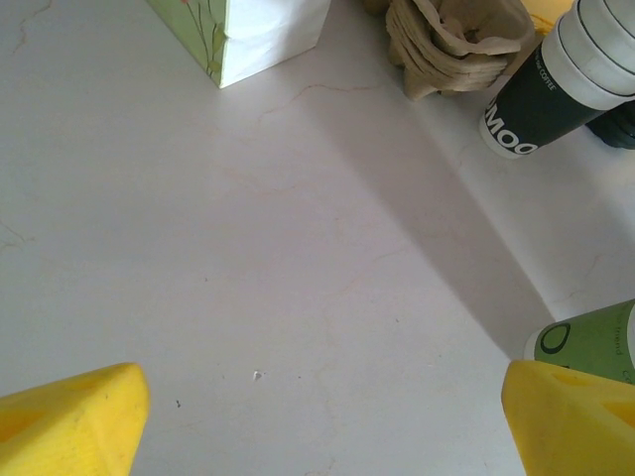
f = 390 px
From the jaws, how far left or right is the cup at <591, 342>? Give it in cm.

right by 17.3 cm

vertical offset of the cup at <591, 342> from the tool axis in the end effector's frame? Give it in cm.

down by 9.6 cm

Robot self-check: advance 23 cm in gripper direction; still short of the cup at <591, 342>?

no

